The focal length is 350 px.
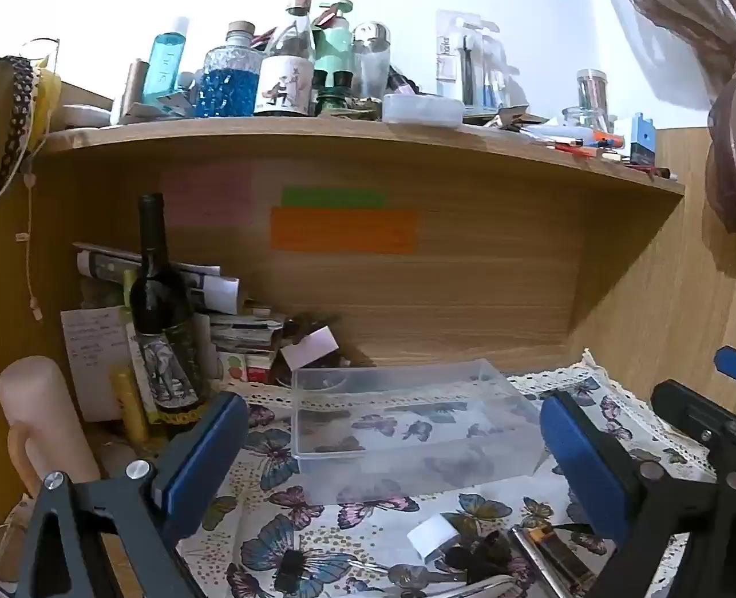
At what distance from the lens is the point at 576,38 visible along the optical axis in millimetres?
440

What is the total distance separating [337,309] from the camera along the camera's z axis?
529mm

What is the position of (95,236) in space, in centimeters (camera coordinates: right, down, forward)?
(-39.9, -8.8, 39.2)

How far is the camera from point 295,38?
0.855 ft

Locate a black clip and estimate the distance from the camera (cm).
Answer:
(478, 558), 21.3 cm

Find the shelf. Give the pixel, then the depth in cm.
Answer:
[337,137], 26.2 cm

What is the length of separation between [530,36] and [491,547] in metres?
0.729

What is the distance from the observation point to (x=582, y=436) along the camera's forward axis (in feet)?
0.256

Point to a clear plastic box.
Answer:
[412, 429]

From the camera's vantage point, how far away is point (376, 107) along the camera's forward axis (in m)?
0.280

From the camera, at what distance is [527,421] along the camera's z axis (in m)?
0.347

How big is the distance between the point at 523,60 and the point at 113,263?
0.681 m

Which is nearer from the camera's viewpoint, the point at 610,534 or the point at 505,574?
the point at 610,534

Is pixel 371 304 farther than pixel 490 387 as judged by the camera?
Yes

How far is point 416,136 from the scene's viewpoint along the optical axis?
262 millimetres

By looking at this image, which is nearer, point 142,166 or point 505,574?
point 505,574

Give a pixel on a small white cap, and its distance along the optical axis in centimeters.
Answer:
(433, 536), 23.5 centimeters

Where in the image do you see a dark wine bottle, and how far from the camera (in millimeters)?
[163,326], 306 millimeters

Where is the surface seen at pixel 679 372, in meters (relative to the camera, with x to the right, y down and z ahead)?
(0.411, 0.101, 0.323)

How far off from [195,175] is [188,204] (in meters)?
0.042

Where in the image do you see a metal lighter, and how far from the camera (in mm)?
(553, 556), 214 mm

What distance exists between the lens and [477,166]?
40.9 centimetres

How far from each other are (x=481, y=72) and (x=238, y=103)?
34.2cm
